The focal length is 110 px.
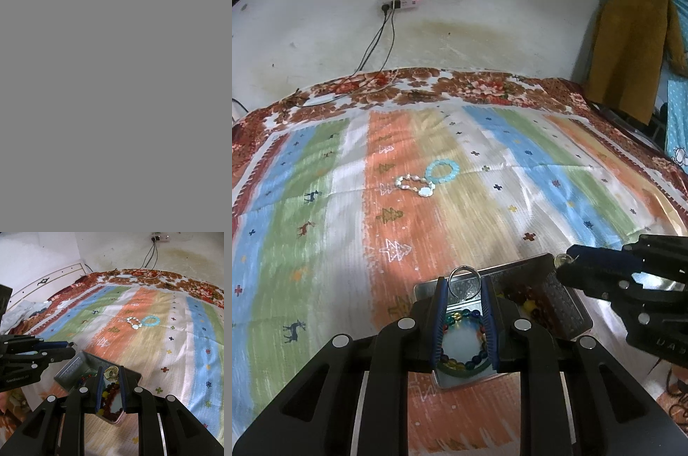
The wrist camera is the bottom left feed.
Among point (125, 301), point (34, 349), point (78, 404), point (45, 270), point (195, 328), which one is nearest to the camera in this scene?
point (78, 404)

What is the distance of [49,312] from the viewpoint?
1.888 ft

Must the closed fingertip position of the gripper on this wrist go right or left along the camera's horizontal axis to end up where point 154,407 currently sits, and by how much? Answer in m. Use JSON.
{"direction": "right", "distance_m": 0.026}

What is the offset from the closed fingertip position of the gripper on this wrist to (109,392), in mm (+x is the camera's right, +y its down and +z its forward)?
(-7, 65, 77)

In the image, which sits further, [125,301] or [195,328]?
[125,301]

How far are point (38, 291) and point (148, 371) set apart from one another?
1.058 m

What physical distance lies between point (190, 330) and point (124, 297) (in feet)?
1.282

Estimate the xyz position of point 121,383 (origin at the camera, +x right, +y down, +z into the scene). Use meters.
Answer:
(0.009, 0.034, 0.088)

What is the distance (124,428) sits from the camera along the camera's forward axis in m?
0.145

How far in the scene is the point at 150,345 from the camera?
0.941ft

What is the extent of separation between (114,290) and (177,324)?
0.482 metres

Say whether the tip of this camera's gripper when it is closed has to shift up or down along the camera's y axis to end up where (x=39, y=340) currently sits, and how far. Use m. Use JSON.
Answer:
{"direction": "up", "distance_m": 0.044}

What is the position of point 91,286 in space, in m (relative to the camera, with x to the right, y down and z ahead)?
(-0.173, -0.491, 0.799)

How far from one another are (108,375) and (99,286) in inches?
32.97

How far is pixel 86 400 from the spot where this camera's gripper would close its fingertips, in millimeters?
63

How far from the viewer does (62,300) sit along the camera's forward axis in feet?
2.237

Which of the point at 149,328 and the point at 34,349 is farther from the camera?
the point at 149,328

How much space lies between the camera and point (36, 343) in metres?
0.132

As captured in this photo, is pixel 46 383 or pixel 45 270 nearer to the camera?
pixel 46 383

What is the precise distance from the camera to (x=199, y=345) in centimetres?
25.1

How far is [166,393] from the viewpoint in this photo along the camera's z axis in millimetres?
180

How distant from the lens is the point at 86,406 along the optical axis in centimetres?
6.4

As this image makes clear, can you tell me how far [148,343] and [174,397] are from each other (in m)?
0.242

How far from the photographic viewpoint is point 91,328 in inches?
14.80

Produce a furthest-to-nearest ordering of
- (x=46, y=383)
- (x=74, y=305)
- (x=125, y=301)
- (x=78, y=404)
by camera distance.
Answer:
(x=74, y=305), (x=125, y=301), (x=46, y=383), (x=78, y=404)

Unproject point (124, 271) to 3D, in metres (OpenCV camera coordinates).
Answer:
(0.130, -0.742, 0.896)

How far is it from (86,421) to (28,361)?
158 mm
